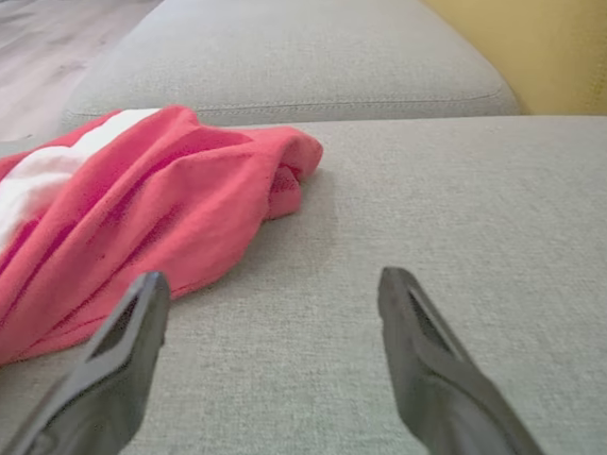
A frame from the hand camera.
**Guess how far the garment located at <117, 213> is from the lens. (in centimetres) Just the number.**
22.5

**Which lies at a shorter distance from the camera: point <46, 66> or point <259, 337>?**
point <259, 337>

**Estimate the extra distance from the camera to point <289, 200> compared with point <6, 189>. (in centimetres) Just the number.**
5.0

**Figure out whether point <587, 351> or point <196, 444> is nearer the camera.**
point <196, 444>

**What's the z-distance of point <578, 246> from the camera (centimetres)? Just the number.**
26.9

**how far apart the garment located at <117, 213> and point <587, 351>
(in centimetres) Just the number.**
20.1

